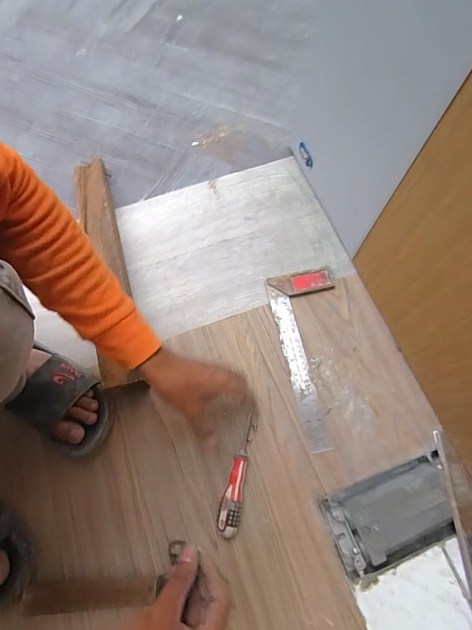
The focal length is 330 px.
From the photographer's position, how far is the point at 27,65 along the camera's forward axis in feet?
2.69

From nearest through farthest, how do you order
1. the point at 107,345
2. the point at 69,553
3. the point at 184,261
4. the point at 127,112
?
the point at 107,345
the point at 69,553
the point at 184,261
the point at 127,112

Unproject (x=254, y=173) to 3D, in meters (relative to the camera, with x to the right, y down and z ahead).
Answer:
(0.040, -0.300, 0.708)

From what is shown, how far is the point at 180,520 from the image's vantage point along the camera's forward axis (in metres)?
0.48

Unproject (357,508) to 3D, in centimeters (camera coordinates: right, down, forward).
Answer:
(17.8, 28.4, 49.1)

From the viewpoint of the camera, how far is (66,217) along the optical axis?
1.095 ft

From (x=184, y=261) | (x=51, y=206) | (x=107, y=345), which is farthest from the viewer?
(x=184, y=261)

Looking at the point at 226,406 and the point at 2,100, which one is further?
the point at 2,100

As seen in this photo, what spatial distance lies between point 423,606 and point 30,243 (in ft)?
2.15

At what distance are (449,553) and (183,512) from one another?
38.0 cm

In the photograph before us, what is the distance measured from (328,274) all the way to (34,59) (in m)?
0.90

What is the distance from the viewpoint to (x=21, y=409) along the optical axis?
0.49 meters

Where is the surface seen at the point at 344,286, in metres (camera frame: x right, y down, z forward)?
(0.198, -0.053, 0.613)

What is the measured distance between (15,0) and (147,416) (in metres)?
1.12

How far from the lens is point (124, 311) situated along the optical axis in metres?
0.36

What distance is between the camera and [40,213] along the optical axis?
0.32 metres

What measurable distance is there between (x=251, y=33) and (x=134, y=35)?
0.970 feet

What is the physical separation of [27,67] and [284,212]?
0.74m

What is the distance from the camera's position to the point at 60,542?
481 mm

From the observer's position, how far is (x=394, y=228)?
0.48 metres

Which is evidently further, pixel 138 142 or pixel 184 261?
pixel 138 142

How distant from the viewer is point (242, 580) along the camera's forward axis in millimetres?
455
